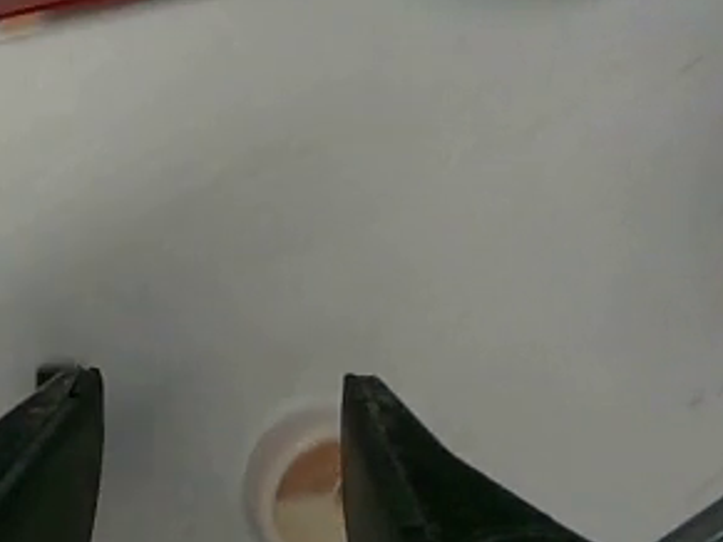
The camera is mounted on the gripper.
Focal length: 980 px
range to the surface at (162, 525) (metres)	0.298
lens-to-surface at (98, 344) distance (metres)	0.280
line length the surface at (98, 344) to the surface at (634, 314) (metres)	0.184
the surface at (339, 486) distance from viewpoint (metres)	0.306
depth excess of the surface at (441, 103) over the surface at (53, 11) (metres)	0.052
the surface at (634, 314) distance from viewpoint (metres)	0.349
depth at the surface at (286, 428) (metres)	0.303
